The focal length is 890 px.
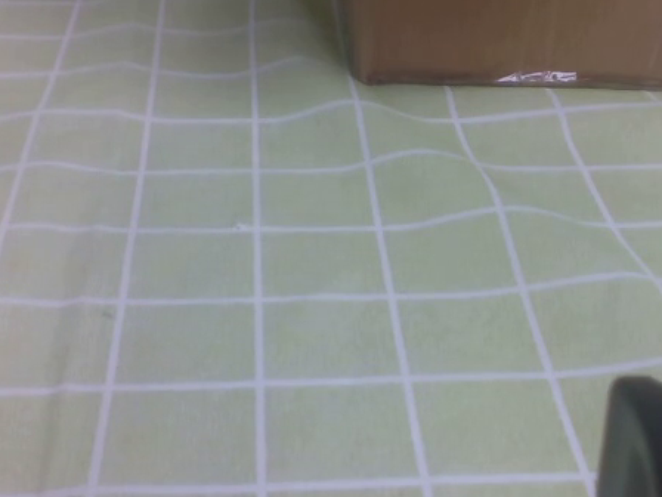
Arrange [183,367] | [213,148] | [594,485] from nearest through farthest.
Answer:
[594,485], [183,367], [213,148]

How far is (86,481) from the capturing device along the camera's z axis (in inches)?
10.17

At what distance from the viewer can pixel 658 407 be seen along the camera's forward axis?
10.3 centimetres

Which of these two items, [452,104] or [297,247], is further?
[452,104]

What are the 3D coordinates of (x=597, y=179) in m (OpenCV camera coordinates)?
(0.113, -0.029, 0.381)

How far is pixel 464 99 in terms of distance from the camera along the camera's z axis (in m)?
0.427

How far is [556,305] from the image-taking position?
12.57 inches

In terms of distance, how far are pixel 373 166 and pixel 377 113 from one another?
0.043 m

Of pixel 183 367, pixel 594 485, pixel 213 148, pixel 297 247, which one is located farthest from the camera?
pixel 213 148

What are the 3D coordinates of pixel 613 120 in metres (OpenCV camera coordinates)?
(0.131, -0.059, 0.417)

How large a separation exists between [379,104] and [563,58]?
9.1cm

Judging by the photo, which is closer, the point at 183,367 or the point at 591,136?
the point at 183,367

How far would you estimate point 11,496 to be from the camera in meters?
0.254

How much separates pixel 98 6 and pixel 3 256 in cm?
20.6

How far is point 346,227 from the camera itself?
1.150 feet

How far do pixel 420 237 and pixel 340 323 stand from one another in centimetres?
5.7

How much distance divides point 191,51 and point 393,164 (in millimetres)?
135

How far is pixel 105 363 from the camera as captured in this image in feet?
0.961

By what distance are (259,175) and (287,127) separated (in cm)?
3.8

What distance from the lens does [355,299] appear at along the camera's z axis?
0.319m

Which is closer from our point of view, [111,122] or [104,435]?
[104,435]

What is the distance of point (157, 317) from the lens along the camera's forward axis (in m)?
0.310

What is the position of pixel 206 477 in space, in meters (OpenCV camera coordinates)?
(-0.037, 0.067, 0.260)
